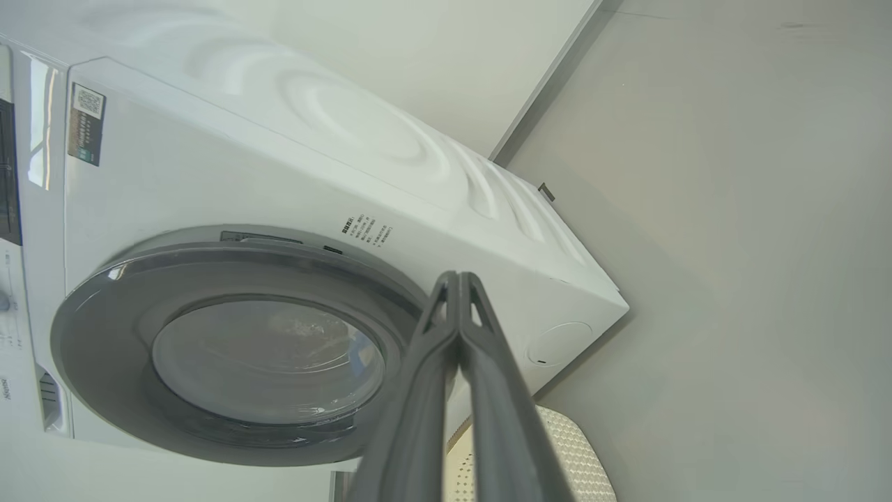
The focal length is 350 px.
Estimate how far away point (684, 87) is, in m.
0.561
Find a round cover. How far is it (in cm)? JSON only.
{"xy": [557, 344], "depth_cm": 50.4}
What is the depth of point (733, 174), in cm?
45.2
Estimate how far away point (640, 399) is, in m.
0.451
